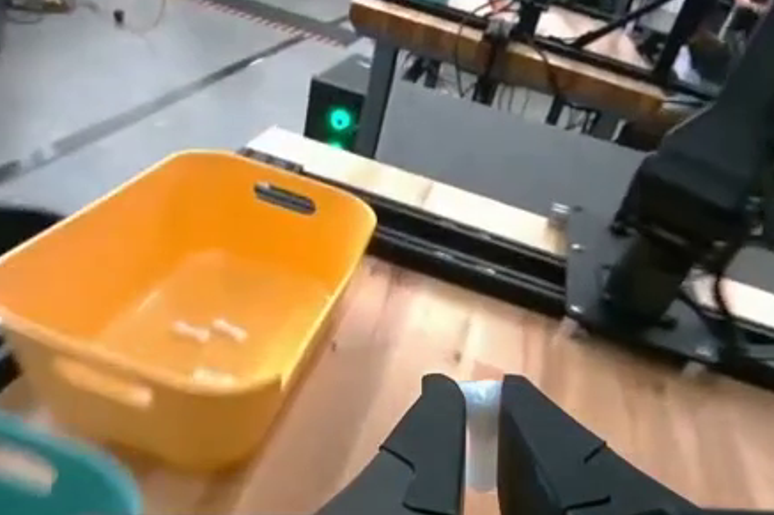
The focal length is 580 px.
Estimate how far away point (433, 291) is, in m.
0.47
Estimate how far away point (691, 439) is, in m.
0.40
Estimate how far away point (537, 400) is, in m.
0.09
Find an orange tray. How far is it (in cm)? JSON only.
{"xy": [174, 301], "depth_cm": 37.6}
